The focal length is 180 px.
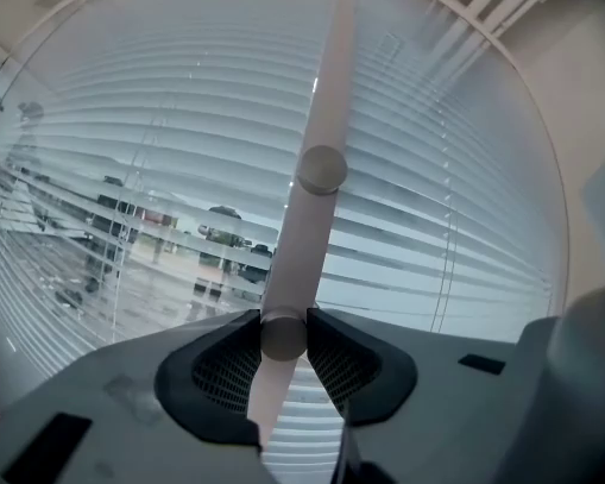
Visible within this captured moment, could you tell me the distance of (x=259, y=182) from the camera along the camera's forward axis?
13.2 centimetres

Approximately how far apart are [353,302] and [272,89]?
0.687ft

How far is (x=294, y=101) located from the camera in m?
0.14

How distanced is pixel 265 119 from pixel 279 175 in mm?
55

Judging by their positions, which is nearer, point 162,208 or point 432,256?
point 162,208

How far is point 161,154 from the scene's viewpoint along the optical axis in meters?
0.12

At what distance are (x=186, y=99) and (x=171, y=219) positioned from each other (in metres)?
0.12

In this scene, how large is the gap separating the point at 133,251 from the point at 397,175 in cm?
25.4

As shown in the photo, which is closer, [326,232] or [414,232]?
[326,232]

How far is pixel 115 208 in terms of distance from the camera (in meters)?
0.11

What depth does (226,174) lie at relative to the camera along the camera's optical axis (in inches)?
5.00

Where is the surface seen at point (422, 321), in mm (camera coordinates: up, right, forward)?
(-86, 129, 172)

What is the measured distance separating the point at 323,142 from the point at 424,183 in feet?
0.42

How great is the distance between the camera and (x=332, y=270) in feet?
0.49

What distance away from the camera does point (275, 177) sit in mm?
134

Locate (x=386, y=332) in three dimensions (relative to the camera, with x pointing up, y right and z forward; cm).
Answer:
(-3.9, 3.7, 7.2)

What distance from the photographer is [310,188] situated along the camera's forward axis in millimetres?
110

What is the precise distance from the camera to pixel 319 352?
0.09 metres

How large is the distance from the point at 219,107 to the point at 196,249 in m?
0.13

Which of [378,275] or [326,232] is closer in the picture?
[326,232]

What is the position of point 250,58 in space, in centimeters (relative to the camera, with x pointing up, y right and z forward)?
(19.3, -5.0, 12.8)
